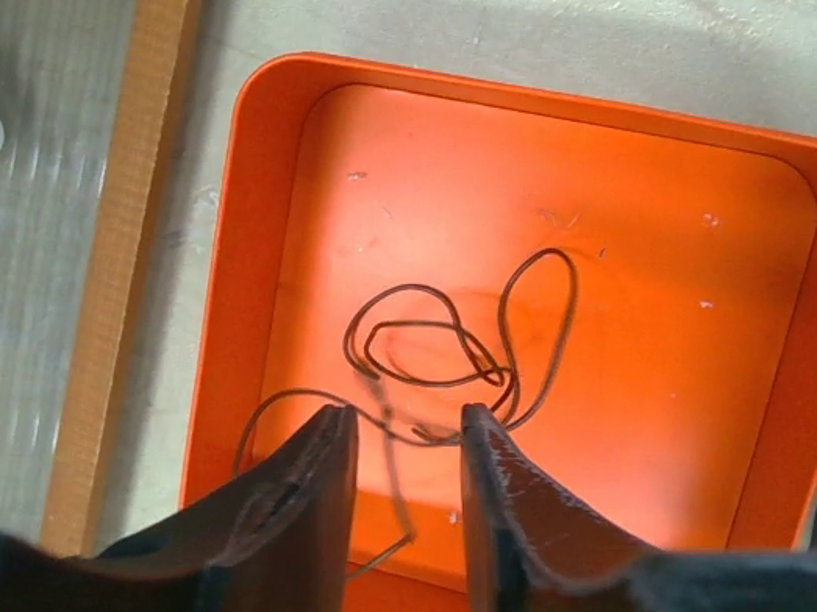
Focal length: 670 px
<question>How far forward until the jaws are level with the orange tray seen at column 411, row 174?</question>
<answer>11.8 centimeters</answer>
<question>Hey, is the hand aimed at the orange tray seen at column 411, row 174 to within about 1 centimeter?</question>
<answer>No</answer>
